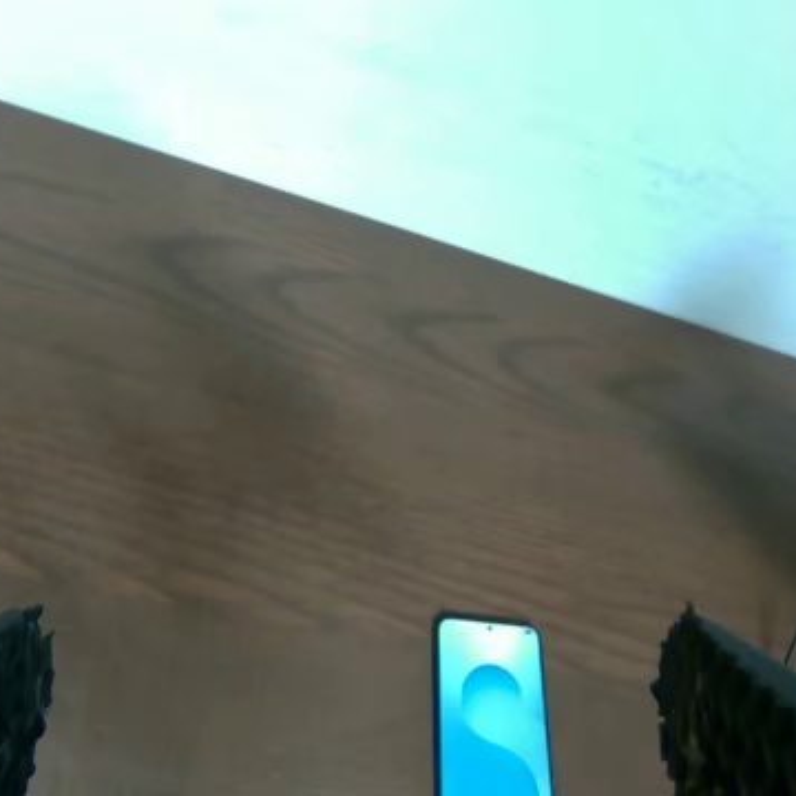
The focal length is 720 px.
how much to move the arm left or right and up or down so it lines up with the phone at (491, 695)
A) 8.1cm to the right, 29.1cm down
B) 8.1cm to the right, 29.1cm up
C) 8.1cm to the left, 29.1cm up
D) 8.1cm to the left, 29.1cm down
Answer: A)
